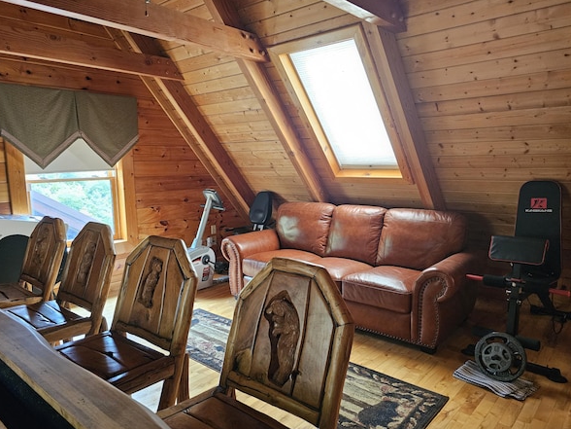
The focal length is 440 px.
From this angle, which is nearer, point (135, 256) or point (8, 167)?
point (135, 256)

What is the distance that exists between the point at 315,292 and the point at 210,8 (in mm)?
2617

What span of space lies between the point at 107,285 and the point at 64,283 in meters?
0.38

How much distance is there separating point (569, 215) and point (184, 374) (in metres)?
3.10

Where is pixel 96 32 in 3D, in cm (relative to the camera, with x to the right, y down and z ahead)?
(-178, -172, 415)

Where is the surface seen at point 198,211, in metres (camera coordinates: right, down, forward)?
(-1.04, -0.03, 5.22)

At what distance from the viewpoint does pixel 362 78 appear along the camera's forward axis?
3.38m

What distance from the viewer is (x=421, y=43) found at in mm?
2708

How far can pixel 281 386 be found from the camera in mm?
1379

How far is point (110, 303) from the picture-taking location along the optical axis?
164 inches

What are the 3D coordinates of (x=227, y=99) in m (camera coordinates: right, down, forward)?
(-0.54, -1.07, 4.09)

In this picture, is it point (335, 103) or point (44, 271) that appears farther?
point (335, 103)

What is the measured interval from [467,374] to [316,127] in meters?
2.27

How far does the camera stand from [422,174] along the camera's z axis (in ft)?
11.4

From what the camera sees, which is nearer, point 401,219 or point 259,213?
point 401,219

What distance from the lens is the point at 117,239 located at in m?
4.61

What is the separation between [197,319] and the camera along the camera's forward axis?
12.5ft

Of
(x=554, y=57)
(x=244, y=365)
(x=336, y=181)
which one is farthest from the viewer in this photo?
(x=336, y=181)

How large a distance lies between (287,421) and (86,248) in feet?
4.58

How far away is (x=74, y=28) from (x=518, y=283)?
13.7 feet

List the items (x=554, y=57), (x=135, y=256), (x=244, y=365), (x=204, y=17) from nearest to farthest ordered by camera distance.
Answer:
(x=244, y=365) → (x=135, y=256) → (x=554, y=57) → (x=204, y=17)

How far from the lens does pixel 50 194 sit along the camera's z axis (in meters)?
4.13

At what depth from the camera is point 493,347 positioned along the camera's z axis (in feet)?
8.92
